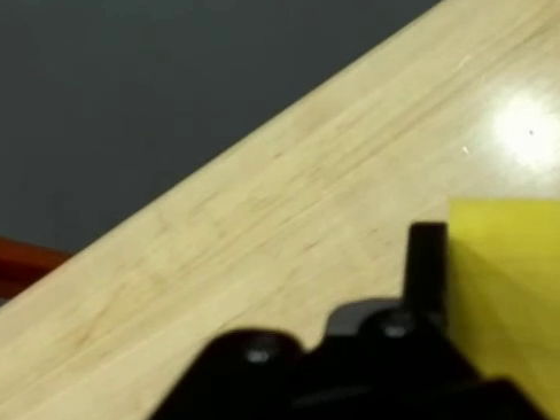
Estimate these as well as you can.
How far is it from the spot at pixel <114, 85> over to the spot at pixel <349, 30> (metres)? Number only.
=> 0.630
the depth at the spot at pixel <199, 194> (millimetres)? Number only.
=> 395
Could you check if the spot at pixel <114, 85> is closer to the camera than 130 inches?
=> Yes
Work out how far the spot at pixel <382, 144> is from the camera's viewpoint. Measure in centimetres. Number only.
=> 34.7
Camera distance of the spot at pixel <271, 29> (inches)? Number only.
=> 73.2
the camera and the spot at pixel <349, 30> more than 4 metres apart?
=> No
